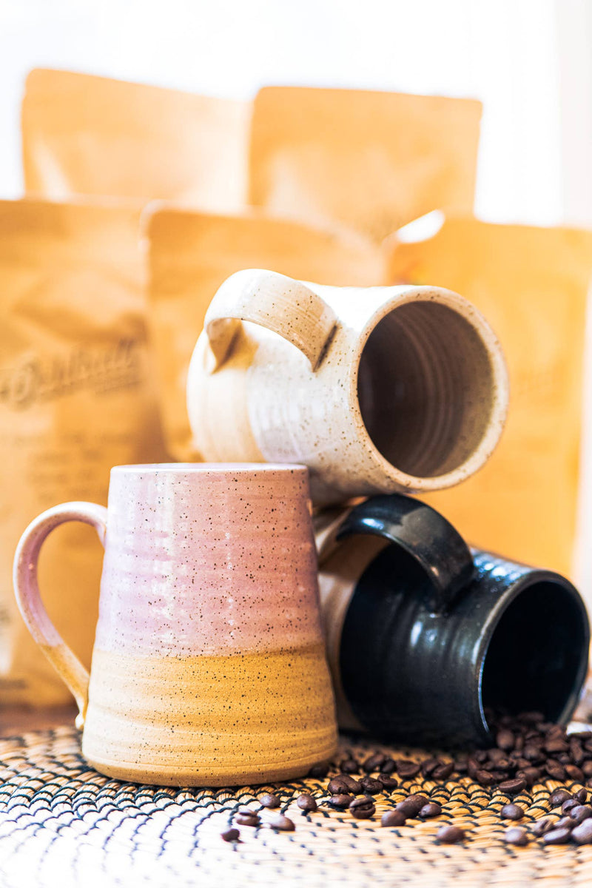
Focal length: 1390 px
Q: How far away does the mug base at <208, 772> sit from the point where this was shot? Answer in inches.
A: The mug base at <208, 772> has a depth from the camera of 18.2 inches.
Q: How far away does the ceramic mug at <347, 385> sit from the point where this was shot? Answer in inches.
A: The ceramic mug at <347, 385> has a depth from the camera of 18.5 inches.
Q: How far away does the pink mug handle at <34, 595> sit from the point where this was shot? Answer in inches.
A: The pink mug handle at <34, 595> has a depth from the camera of 19.8 inches.
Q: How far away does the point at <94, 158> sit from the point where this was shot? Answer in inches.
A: The point at <94, 158> has a depth from the camera of 25.3 inches.
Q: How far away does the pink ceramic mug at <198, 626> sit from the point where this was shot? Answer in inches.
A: The pink ceramic mug at <198, 626> has a depth from the camera of 18.3 inches.
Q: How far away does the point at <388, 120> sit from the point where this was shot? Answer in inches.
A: The point at <388, 120> has a depth from the camera of 26.0 inches.
